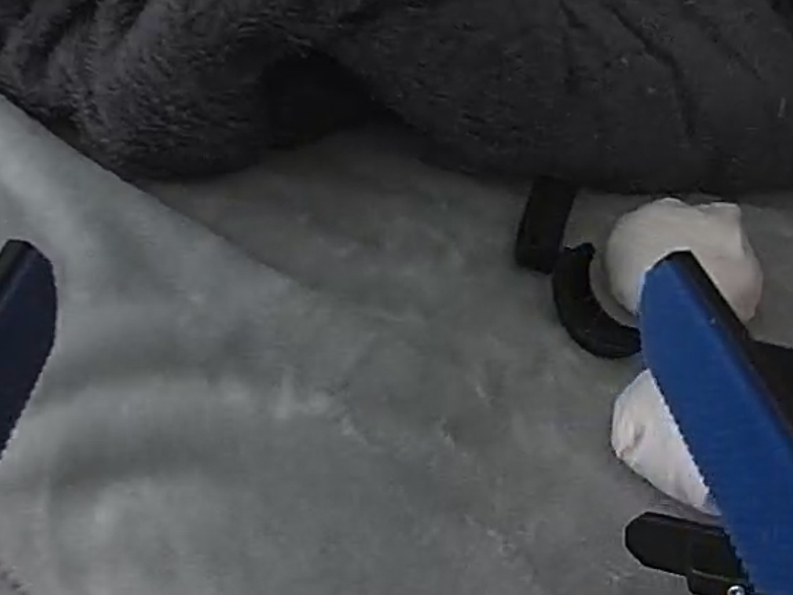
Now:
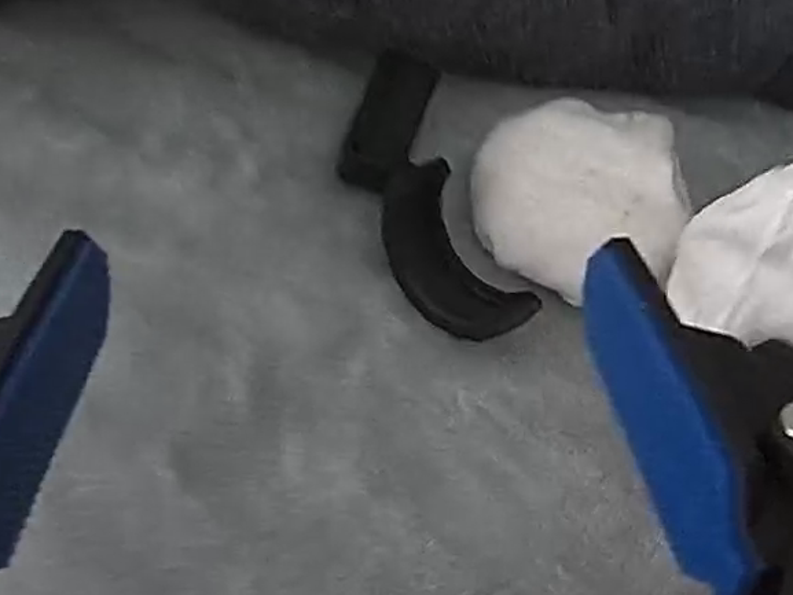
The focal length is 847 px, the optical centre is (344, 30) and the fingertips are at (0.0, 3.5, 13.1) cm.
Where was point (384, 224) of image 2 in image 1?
[553, 290]
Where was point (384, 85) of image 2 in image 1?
[538, 198]
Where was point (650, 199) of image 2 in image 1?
[728, 256]
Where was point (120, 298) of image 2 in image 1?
[397, 341]
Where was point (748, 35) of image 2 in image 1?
out of view
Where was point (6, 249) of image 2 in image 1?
[328, 316]
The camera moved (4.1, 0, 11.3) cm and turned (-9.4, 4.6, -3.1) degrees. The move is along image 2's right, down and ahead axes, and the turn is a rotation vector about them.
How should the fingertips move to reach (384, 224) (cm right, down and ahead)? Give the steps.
In image 1: (553, 290)
Lens distortion: too large to triangulate
Depth by eye: about 22.0 cm
Right of the camera = (x - centre x) * depth / focal length = (384 - 344) * 22.0 / 847 = 1.0 cm
Down from the camera = (y - centre y) * depth / focal length = (224 - 30) * 22.0 / 847 = 5.0 cm
From the fingertips = (right, down, depth) - fingertips = (1.0, 5.0, 22.0) - (0.0, 3.5, 13.1) = (1.0, 1.5, 8.9) cm
Is that point where the fingertips would close? no
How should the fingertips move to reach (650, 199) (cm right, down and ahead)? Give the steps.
In image 1: (728, 256)
Lens distortion: too large to triangulate
Depth by eye: about 21.1 cm
Right of the camera: about 8.1 cm
Down from the camera: about 4.5 cm
From the fingertips = (right, down, depth) - fingertips = (8.1, 4.5, 21.1) - (0.0, 3.5, 13.1) = (8.1, 1.0, 8.0) cm
Is that point where the fingertips would close? no
